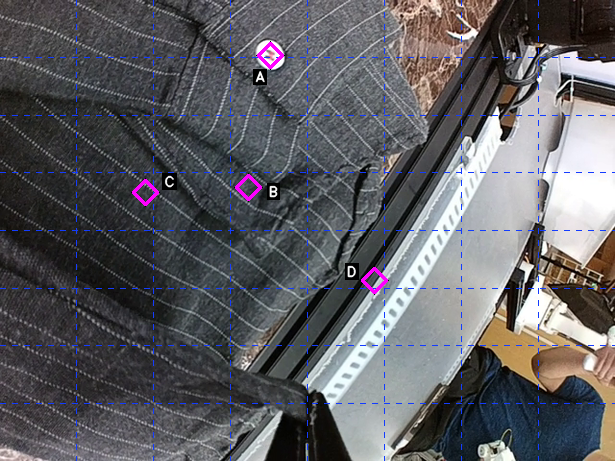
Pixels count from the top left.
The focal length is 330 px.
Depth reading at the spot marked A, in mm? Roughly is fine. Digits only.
106
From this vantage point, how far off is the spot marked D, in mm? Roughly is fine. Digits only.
229
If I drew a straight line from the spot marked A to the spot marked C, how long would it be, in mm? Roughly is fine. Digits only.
66
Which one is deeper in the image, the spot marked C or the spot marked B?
spot marked B
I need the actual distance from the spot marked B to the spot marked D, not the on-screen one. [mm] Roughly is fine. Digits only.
133
